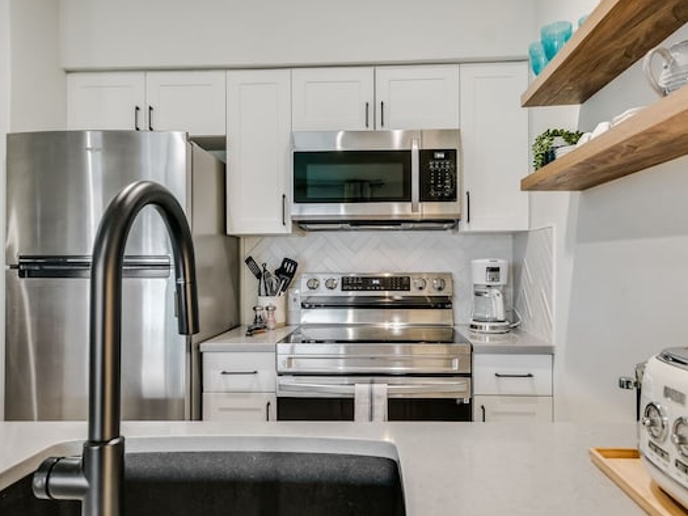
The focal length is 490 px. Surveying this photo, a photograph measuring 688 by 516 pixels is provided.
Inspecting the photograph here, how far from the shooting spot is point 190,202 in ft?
7.15

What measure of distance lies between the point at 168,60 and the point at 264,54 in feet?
1.63

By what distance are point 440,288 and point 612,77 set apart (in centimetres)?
153

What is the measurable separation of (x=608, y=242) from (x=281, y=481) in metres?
1.16

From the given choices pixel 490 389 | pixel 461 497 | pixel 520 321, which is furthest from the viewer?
pixel 520 321

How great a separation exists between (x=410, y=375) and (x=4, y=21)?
243 centimetres

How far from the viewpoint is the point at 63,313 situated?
2.18 meters

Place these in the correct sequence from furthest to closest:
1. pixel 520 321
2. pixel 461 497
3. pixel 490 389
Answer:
pixel 520 321 → pixel 490 389 → pixel 461 497

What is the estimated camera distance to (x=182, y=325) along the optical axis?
1.93ft

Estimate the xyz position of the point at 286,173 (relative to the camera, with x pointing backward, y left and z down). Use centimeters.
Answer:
(-256, 30, -44)

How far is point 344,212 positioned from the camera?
7.94 ft

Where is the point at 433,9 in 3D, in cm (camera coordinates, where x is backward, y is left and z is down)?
(-248, -45, -126)

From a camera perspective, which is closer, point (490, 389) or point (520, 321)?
point (490, 389)

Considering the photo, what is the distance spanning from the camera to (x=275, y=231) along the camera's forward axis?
2557 mm

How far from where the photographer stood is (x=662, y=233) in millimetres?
1195

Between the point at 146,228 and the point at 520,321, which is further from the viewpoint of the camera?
the point at 520,321

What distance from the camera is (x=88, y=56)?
2.60 m

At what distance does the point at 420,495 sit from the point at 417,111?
2109mm

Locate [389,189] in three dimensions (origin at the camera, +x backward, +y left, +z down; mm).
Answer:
(-2406, -226, -337)

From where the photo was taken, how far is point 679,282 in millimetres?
1122

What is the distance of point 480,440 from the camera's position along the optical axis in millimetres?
952

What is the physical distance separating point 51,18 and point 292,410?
7.61 ft

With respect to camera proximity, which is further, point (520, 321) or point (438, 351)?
point (520, 321)
